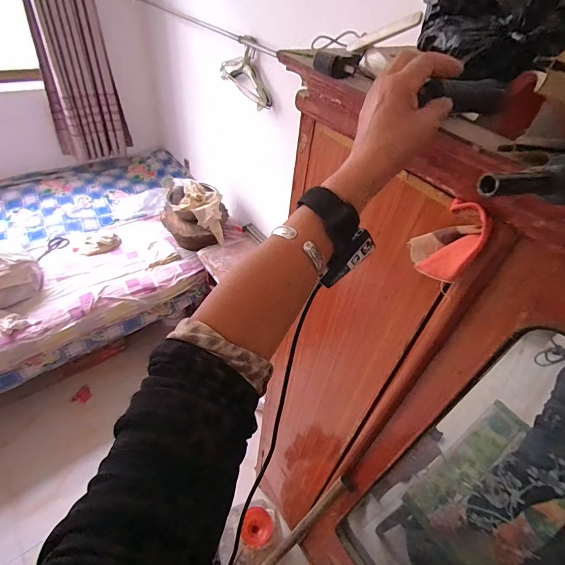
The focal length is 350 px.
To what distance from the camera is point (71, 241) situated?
2.062m

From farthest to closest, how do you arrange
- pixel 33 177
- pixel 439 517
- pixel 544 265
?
1. pixel 33 177
2. pixel 439 517
3. pixel 544 265

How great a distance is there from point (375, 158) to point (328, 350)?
482 mm

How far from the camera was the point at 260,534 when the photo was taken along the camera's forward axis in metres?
1.301

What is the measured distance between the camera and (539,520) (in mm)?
1341

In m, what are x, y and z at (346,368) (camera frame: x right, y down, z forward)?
(0.127, 0.172, 0.699)

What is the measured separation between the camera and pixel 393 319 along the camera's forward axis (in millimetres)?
543

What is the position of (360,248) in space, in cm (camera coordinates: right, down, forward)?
(8.0, -3.5, 35.7)

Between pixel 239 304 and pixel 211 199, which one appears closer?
pixel 239 304

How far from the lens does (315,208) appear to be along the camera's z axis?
12.19 inches

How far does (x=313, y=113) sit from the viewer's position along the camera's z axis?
537 millimetres

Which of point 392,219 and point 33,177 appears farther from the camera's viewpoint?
point 33,177

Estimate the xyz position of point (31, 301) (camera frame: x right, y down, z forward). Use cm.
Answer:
(-122.4, 9.5, 171.4)

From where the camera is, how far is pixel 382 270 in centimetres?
52.5

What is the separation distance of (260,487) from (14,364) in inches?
51.15

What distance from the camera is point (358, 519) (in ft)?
5.985

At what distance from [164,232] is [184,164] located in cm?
66.9

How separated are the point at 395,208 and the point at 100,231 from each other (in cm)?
210.6

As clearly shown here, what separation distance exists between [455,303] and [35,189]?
8.926 ft

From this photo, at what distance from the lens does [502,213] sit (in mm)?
353

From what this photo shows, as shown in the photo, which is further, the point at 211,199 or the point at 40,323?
the point at 211,199

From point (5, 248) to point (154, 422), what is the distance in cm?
217.6

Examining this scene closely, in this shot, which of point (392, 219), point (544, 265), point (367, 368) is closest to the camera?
point (544, 265)
